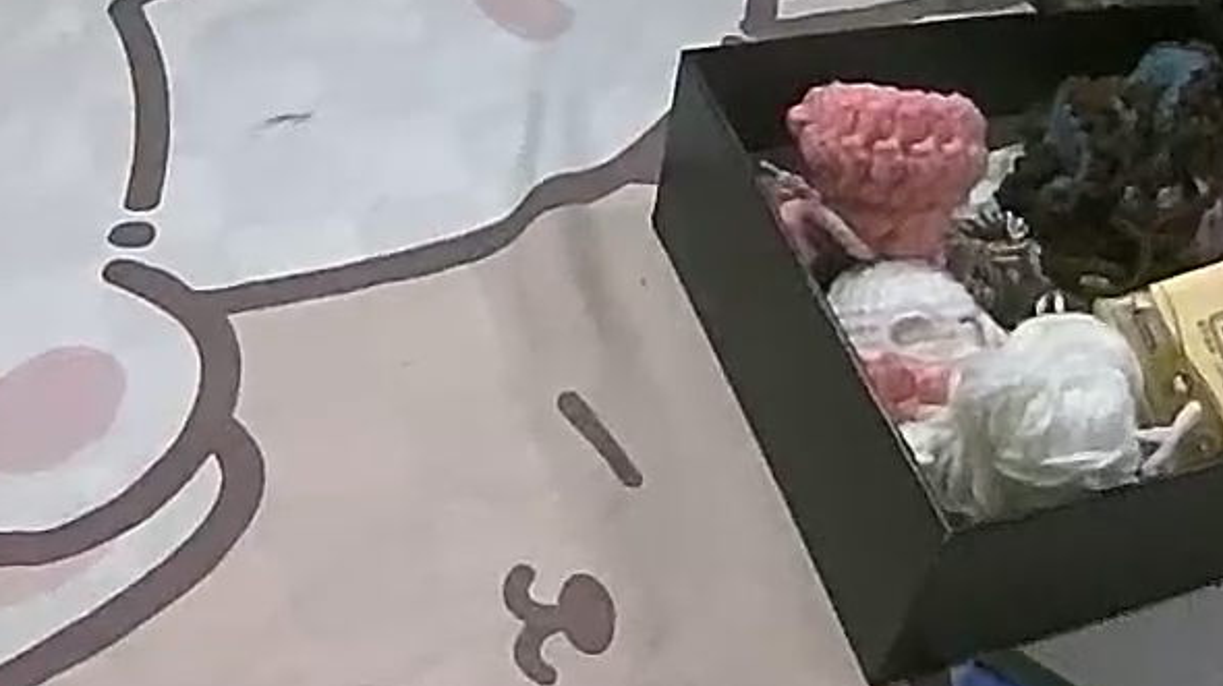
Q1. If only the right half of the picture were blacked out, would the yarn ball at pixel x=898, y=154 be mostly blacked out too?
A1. yes

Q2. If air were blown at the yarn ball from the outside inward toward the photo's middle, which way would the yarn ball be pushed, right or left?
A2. left

